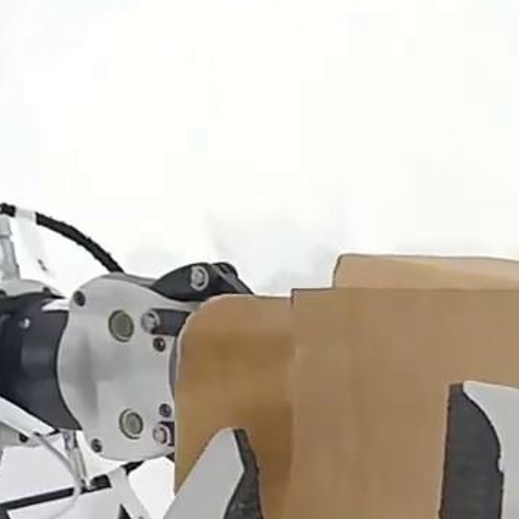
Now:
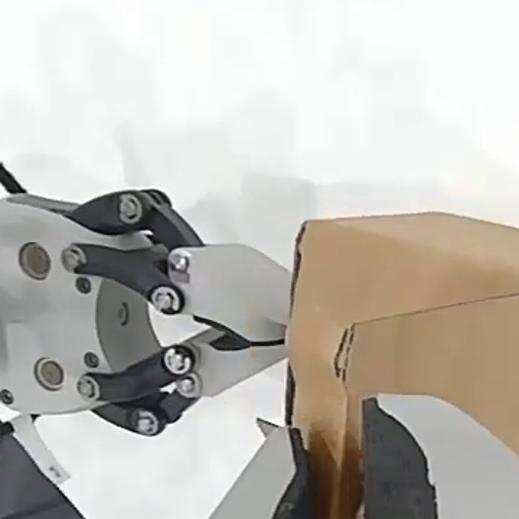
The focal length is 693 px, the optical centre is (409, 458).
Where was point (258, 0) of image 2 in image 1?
[319, 99]
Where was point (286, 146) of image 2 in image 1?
[344, 221]
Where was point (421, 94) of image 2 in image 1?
[456, 164]
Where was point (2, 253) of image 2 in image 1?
[95, 320]
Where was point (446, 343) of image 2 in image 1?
[416, 351]
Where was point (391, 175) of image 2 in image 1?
[433, 238]
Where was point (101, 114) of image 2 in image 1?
[196, 209]
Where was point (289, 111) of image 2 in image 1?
[346, 191]
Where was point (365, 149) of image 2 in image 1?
[410, 217]
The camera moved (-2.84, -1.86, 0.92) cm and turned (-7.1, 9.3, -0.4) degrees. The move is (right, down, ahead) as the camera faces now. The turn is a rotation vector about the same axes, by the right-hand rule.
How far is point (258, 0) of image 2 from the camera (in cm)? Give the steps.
Match in image 1: (319, 99)
Lens distortion: too large to triangulate
Estimated depth ≈ 27.5 cm
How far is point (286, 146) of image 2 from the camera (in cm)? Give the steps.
Match in image 1: (344, 221)
Lens distortion: too large to triangulate
Estimated depth ≈ 29.0 cm
